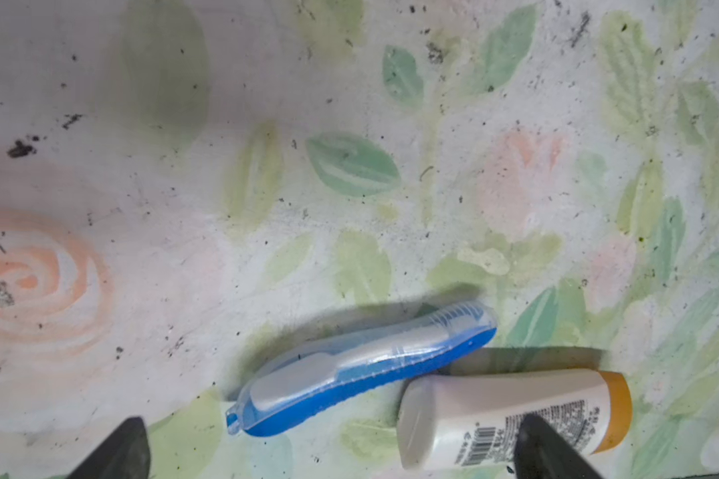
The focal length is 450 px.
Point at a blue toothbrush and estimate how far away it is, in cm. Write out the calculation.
Position in the image: (363, 365)
Edges: (229, 414), (488, 309)
Size in the image = √((488 − 229)² + (414 − 309)²) = 279 px
Physical size ≈ 10.5 cm
Distance = focal length × physical size / size in the image = 450 × 10.5 / 279 = 16.9 cm
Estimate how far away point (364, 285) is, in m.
0.171
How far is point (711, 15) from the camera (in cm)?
19.0
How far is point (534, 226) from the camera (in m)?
0.191
